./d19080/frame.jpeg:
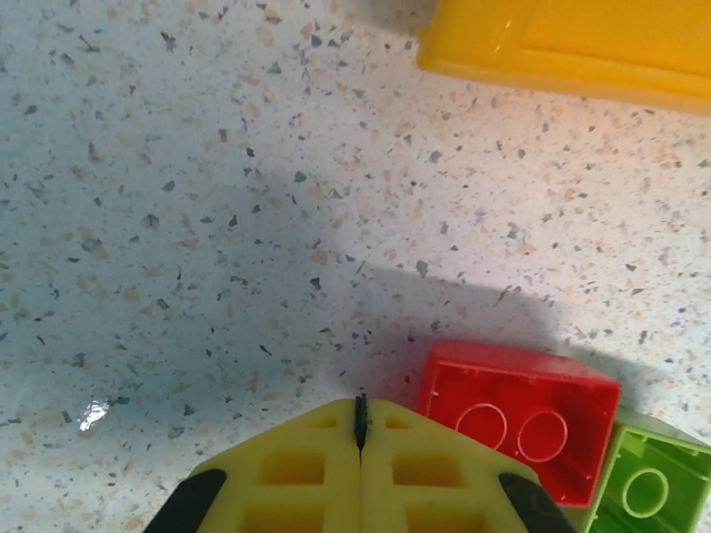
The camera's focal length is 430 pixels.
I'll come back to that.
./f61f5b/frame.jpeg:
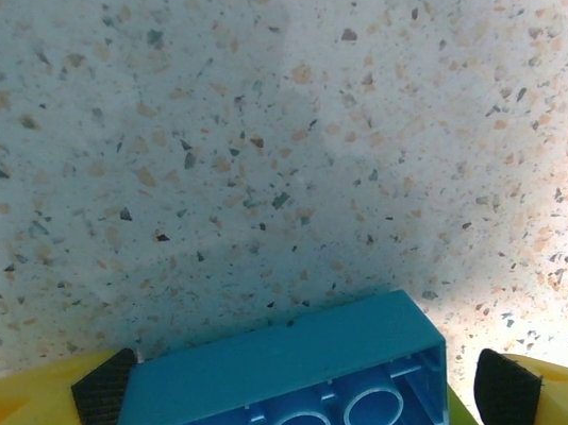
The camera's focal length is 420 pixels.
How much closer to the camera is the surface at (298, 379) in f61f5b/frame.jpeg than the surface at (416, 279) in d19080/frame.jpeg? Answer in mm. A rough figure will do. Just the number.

35

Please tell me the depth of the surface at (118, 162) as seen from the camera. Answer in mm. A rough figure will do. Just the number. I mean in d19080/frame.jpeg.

97

